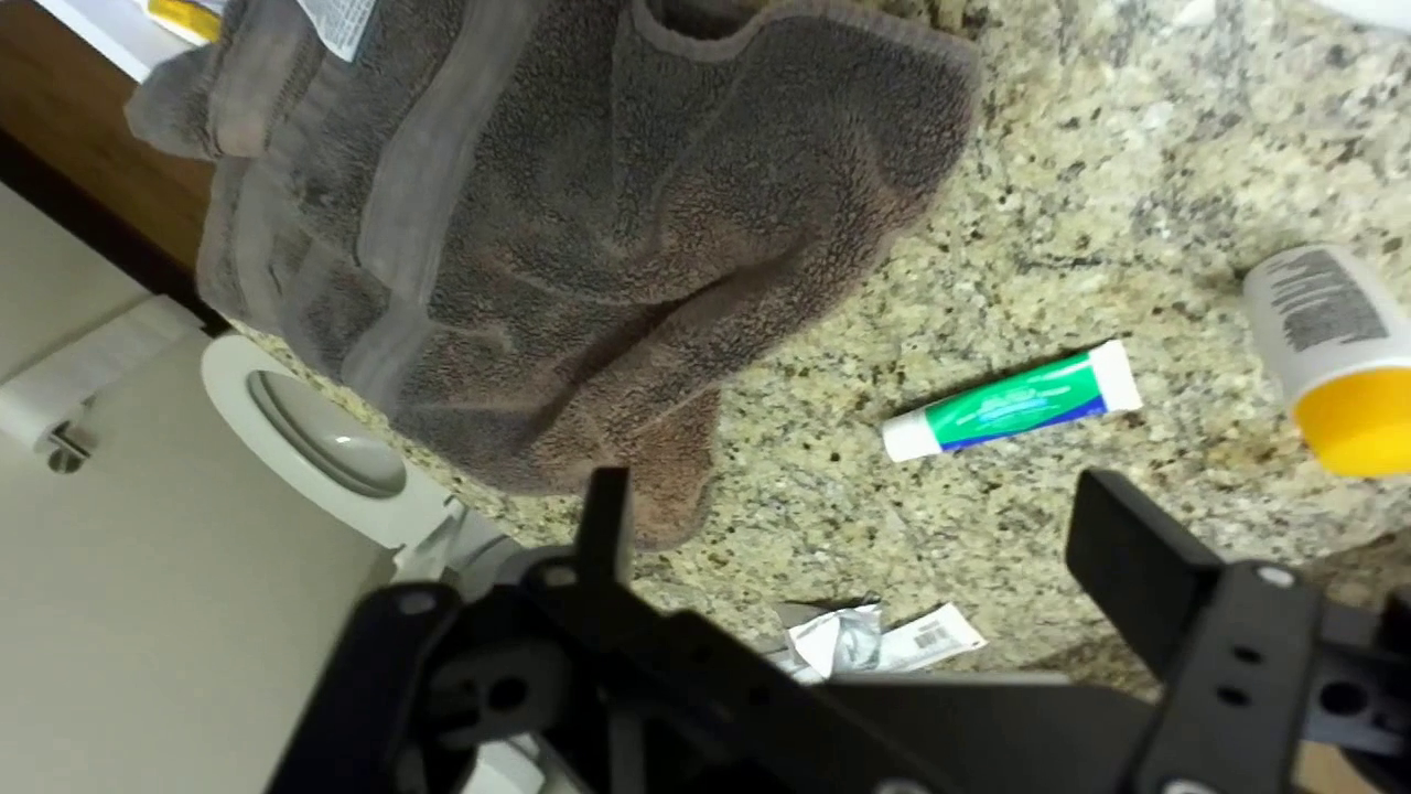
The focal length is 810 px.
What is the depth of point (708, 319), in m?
0.37
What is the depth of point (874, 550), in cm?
50.1
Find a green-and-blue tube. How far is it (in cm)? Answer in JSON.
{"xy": [1014, 404], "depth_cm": 39.7}
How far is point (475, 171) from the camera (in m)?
0.37
